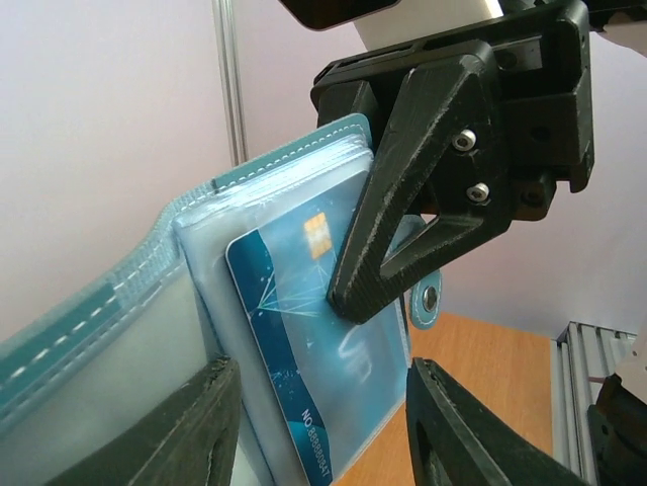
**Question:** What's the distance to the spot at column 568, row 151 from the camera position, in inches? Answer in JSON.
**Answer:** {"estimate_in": 5.0}

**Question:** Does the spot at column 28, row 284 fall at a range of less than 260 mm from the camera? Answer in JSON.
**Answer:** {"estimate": false}

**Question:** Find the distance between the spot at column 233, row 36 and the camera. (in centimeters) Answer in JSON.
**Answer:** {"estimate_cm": 80.5}

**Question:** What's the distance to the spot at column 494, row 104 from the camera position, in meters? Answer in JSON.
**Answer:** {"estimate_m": 0.124}

